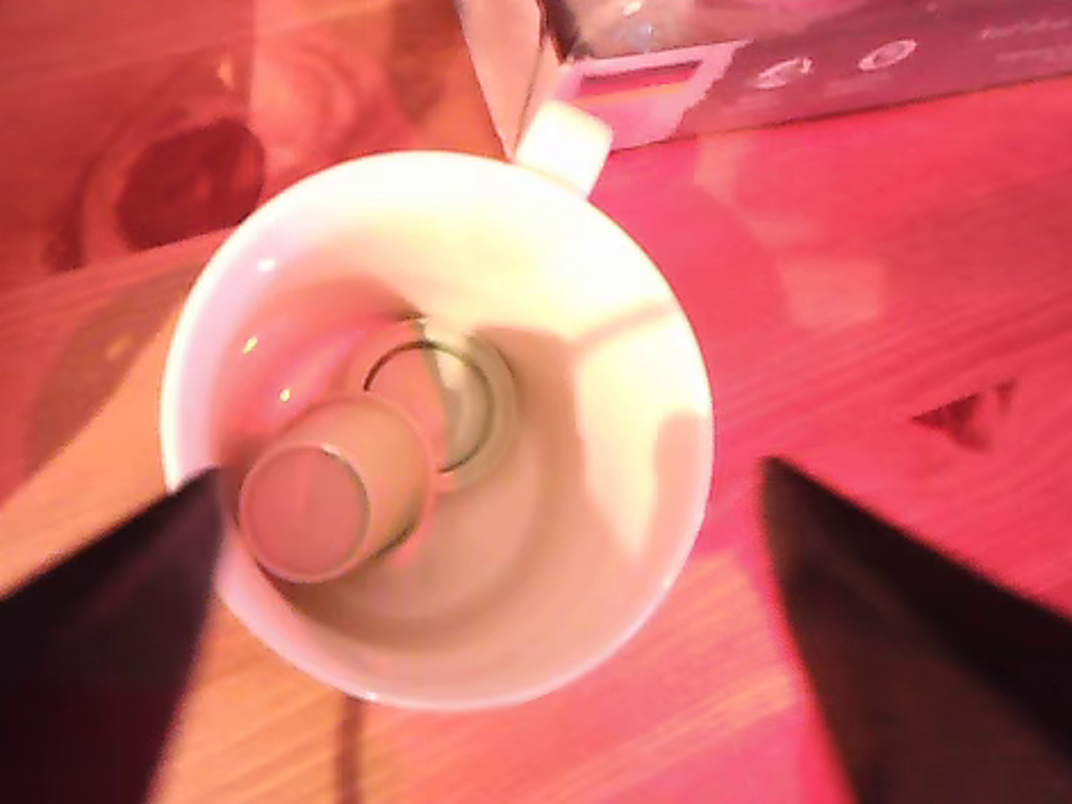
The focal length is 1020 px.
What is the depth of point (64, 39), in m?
0.245
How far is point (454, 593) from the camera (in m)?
0.207
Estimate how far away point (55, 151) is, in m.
0.236
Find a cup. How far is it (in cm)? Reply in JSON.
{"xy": [542, 563], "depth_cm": 19.2}
